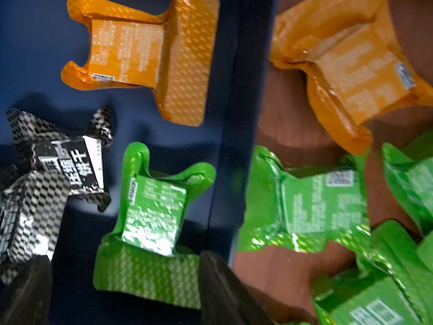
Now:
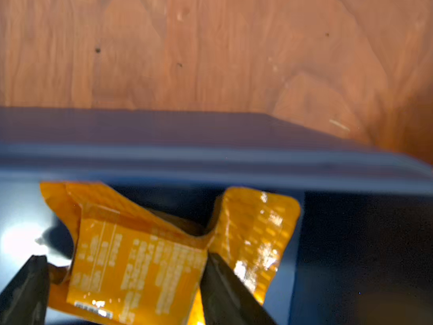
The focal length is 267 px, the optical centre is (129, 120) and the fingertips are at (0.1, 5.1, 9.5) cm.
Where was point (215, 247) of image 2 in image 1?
[169, 26]
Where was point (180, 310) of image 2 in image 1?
[152, 67]
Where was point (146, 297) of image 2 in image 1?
[133, 61]
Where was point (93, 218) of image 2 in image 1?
[98, 19]
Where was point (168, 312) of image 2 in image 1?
[146, 69]
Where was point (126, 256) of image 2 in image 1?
[119, 37]
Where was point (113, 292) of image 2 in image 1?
[114, 62]
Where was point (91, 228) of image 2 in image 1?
[98, 25]
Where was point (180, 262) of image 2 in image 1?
[149, 35]
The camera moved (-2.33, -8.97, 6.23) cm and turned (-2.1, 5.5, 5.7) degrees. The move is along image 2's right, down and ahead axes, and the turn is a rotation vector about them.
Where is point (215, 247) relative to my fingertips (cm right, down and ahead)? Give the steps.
Match in image 1: (169, 26)
Lens distortion: small, but non-square pixels can throw off triangulation
Depth ≈ 8.3 cm
Right of the camera ≈ 2.7 cm
Down from the camera ≈ 3.7 cm
Offset = (right, down, depth) - fingertips = (2.7, 3.7, 8.3) - (0.1, 5.1, 9.5) = (2.6, -1.4, -1.2) cm
Between the fingers? no
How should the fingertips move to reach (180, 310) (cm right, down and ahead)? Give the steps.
Match in image 1: (152, 67)
Lens distortion: small
With the camera's turn undone = (152, 67) rotated by (2.1, -5.5, -5.7) degrees = (121, 56)
Parallax in y = 56 - 310 = -254 px
Pixels from centre = 56 - 120 = -64 px
Depth = (focal length × move down - pixels from centre × move ahead) / parallax = (267 × (-8.97) - (-64) × 6.23) / (-254) = (-2394.99 - (-398.72)) / (-254) = -1996.27 / (-254) = 7.9 cm
Right of the camera ≈ 1.5 cm
Down from the camera ≈ 5.2 cm
Offset = (right, down, depth) - fingertips = (1.5, 5.2, 7.9) - (0.1, 5.1, 9.5) = (1.4, 0.1, -1.6) cm
Between the fingers? yes
